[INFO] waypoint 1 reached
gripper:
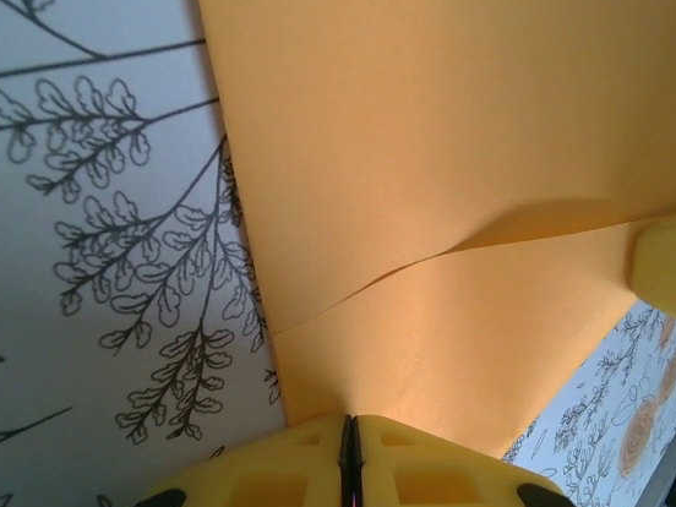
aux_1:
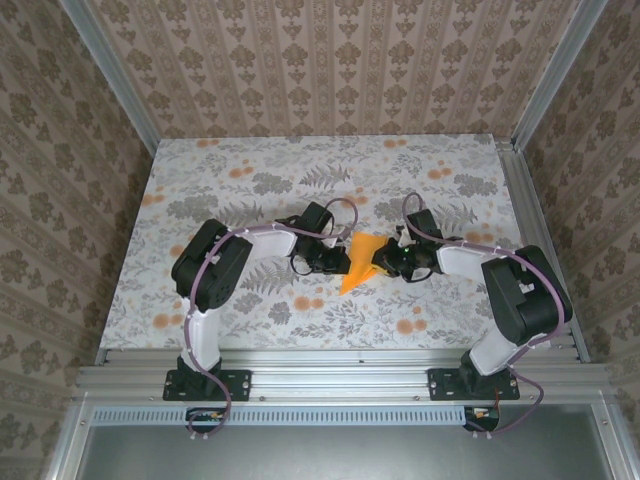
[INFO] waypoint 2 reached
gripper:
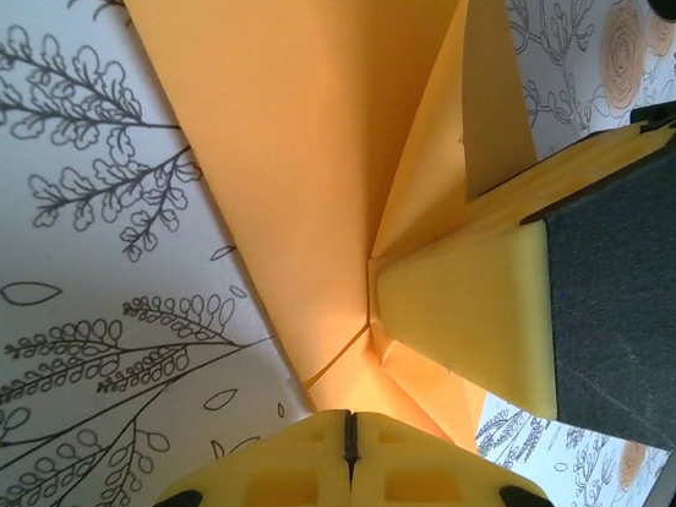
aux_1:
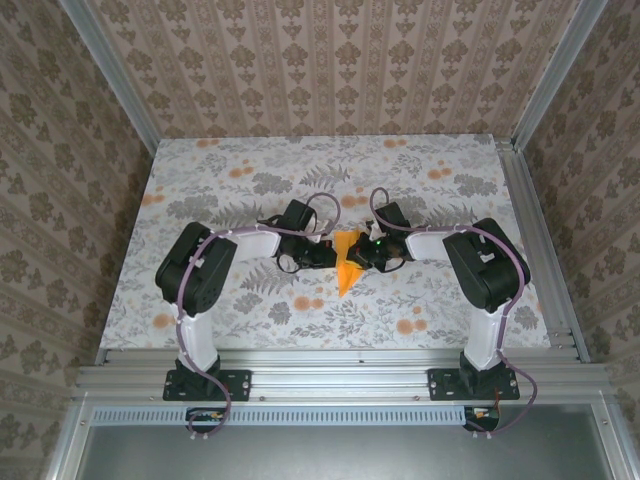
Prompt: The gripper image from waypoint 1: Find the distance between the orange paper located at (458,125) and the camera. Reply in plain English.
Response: 9.5 centimeters or so.

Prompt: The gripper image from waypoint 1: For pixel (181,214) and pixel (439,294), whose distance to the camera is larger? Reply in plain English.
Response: Pixel (439,294).

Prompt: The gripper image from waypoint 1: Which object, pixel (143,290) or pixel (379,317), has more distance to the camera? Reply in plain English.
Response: I'd go with pixel (379,317).

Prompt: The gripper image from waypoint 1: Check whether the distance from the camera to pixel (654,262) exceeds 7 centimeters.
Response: yes

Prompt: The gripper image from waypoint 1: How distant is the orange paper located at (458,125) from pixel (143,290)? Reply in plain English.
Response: Looks like 6.6 centimeters.

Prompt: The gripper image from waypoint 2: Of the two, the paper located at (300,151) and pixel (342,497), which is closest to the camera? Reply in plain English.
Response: Pixel (342,497) is closest.

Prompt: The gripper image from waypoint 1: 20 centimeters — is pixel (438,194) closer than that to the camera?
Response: yes

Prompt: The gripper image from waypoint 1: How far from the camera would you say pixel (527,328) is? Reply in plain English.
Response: Estimated at 12.4 centimeters.

